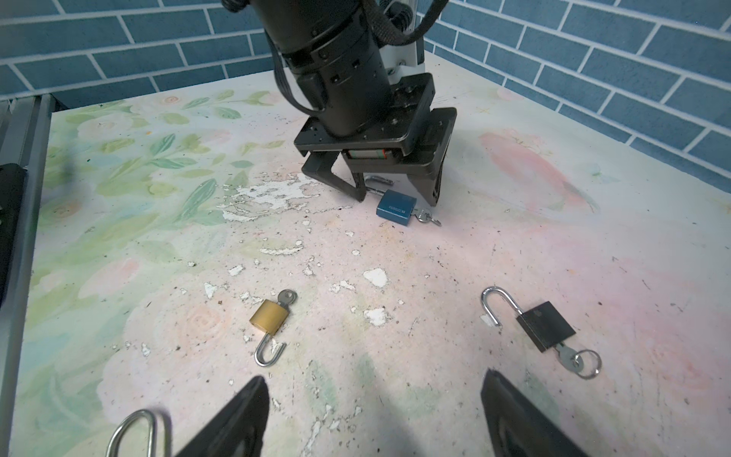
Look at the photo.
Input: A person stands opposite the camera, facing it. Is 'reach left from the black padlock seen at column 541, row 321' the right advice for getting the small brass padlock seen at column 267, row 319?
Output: No
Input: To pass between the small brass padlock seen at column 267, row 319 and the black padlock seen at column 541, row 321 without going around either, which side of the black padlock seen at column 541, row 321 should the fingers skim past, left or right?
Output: Left
